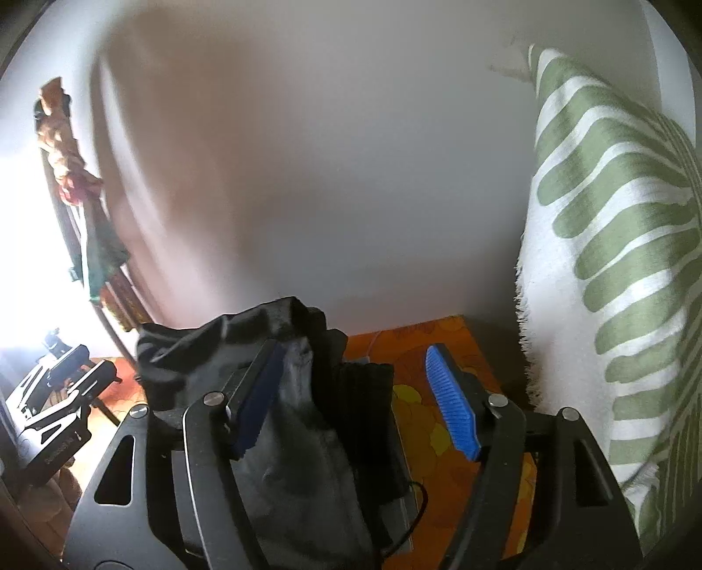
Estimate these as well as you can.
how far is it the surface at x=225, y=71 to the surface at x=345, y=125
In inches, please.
5.7 inches
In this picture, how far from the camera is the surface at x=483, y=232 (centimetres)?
32.8 centimetres
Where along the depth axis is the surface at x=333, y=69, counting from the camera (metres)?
0.211 metres
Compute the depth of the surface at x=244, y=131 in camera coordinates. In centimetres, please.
23.9 centimetres
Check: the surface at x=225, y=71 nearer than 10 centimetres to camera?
no
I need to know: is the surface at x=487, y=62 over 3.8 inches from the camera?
yes
